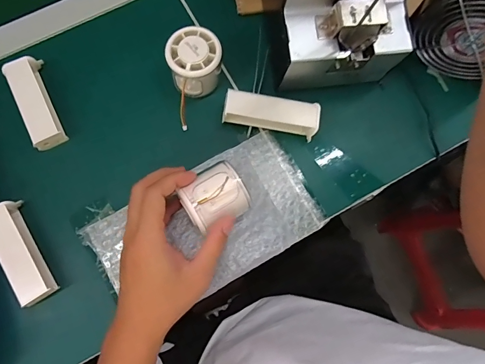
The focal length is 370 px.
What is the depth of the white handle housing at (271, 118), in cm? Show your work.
Edge pixels: (224, 107), (319, 123)
Actual size ≈ 10.7 cm
Apparent size = √((319 - 224)² + (123 - 107)²) = 96 px
Depth = focal length · actual size / apparent size = 370 · 10.7 / 96 = 41.2 cm
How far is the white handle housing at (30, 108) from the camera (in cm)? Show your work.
Edge pixels: (18, 58), (55, 146)
Actual size ≈ 10.7 cm
Apparent size = √((55 - 18)² + (146 - 58)²) = 95 px
Depth = focal length · actual size / apparent size = 370 · 10.7 / 95 = 41.7 cm
